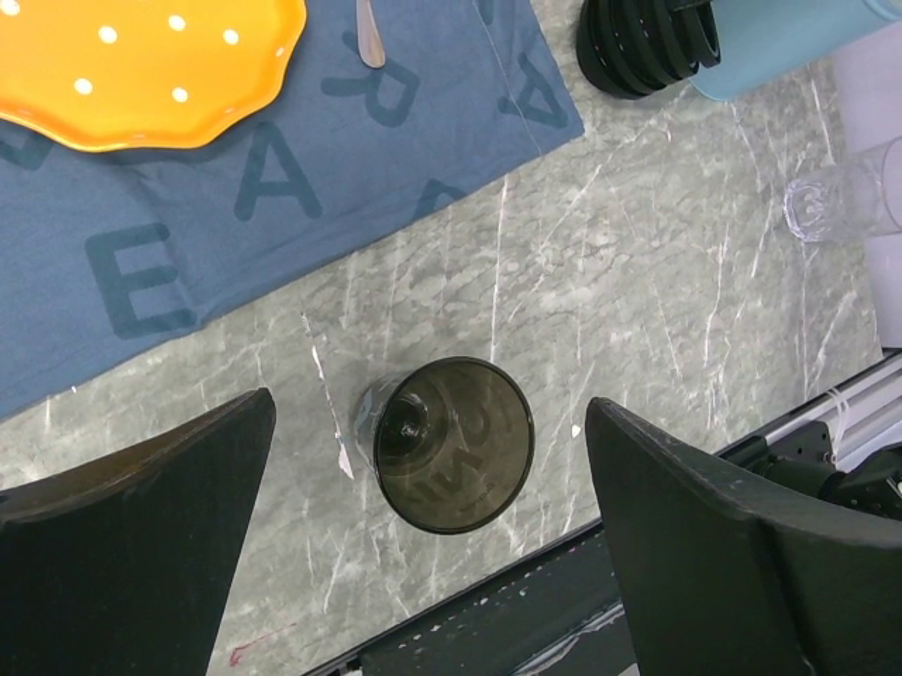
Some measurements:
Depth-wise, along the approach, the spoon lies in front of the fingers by 28.5 centimeters.
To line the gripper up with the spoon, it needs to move 4.8 centimeters left.
